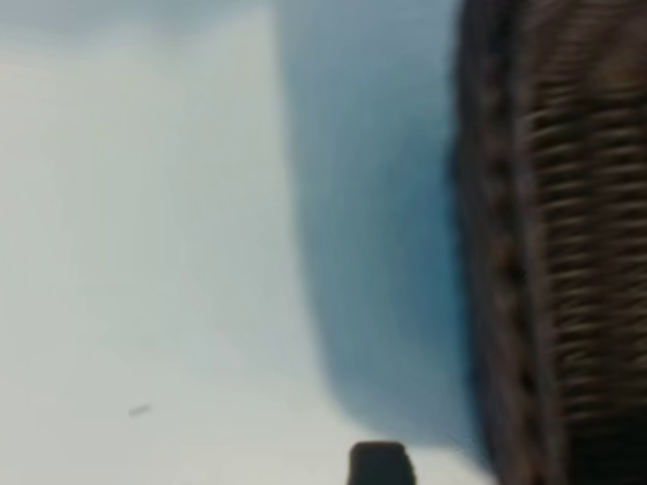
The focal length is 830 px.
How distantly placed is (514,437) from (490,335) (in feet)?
0.10

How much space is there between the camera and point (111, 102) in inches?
13.60

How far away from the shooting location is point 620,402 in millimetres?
383

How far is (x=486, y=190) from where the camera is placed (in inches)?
10.51

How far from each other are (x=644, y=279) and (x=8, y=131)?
28.5cm

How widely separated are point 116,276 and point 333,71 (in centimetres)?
13.1

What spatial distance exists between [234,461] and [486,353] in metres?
0.14

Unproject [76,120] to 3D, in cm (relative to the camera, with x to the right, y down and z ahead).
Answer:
(-10.3, -5.1, 34.2)

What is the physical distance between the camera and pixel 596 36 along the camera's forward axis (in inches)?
13.69

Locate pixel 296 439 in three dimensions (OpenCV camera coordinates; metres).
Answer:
(-0.012, 0.086, 0.368)

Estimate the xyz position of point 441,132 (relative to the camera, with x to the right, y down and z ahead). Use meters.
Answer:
(0.054, -0.051, 0.385)

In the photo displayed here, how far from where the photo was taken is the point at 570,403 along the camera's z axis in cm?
37.8

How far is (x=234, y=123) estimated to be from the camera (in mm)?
359

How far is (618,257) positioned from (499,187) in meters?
0.14

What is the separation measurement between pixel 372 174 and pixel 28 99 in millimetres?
151

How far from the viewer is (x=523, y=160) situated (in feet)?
0.87

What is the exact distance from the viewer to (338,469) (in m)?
0.37

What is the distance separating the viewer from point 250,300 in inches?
14.25
